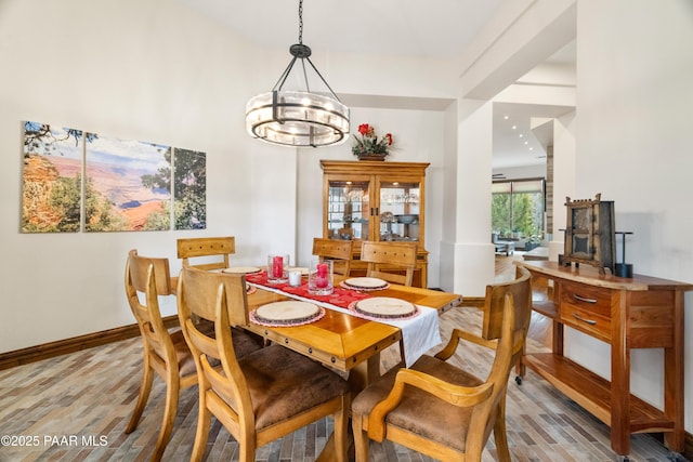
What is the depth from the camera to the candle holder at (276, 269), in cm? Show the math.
Opposite edges: (277, 254), (277, 284)
True size parallel to the image plane ≈ 19.9 cm
Size in pixels = 284 - 254 = 30 px
Focal length ≈ 300 px
Depth = focal length · true size / size in pixels = 300 · 19.9 / 30 = 199.0 cm
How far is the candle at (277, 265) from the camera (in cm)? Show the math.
Opposite edges: (277, 255), (277, 278)
True size parallel to the image plane ≈ 15.6 cm
Size in pixels = 278 - 255 = 23 px
Depth = focal length · true size / size in pixels = 300 · 15.6 / 23 = 203.5 cm
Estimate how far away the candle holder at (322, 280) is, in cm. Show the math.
Opposite edges: (320, 260), (320, 295)
True size parallel to the image plane ≈ 20.7 cm
Size in pixels = 295 - 260 = 35 px
Depth = focal length · true size / size in pixels = 300 · 20.7 / 35 = 177.4 cm
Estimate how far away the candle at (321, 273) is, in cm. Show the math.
Opposite edges: (322, 262), (321, 288)
True size parallel to the image plane ≈ 15.3 cm
Size in pixels = √((322 - 321)² + (288 - 262)²) = 26 px
Depth = focal length · true size / size in pixels = 300 · 15.3 / 26 = 176.5 cm
